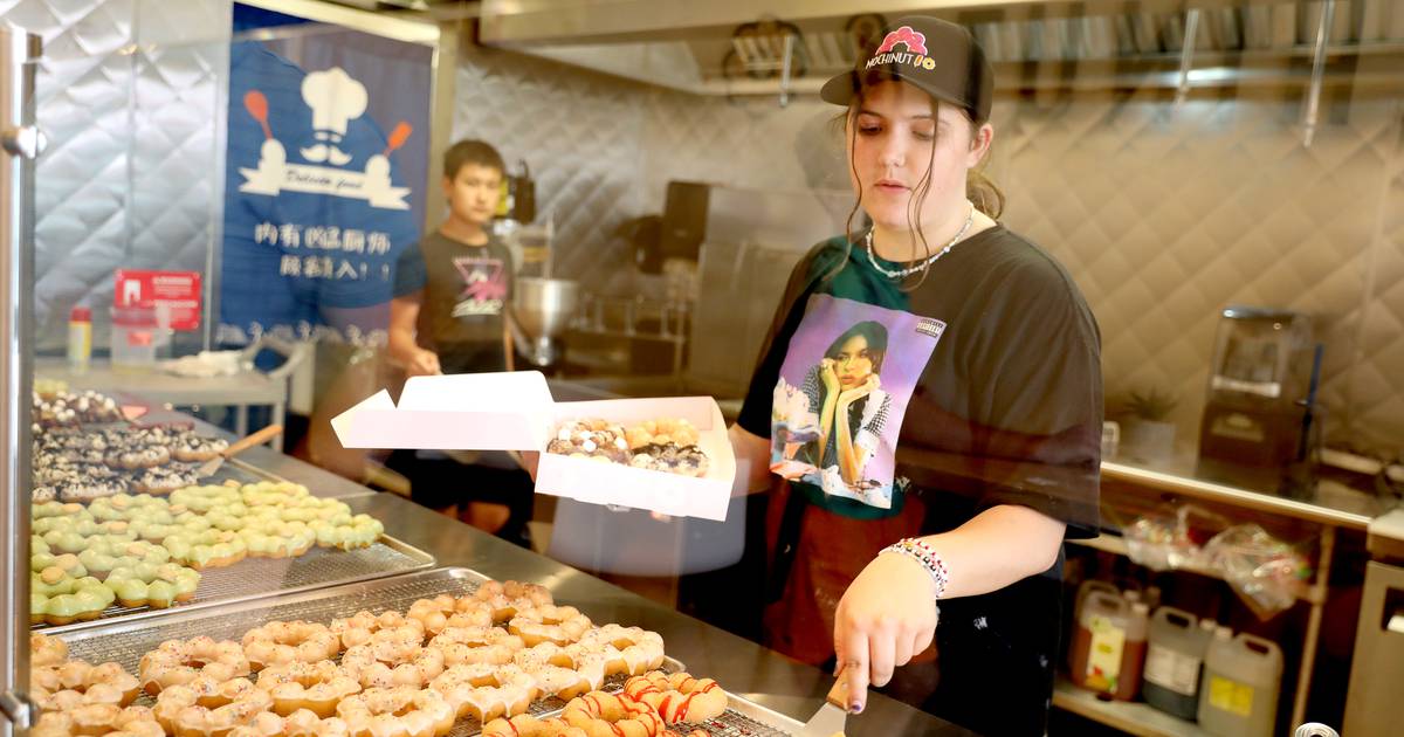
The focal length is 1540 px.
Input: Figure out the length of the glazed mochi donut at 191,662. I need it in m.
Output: 0.09
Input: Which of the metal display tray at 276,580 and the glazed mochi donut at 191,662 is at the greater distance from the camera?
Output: metal display tray
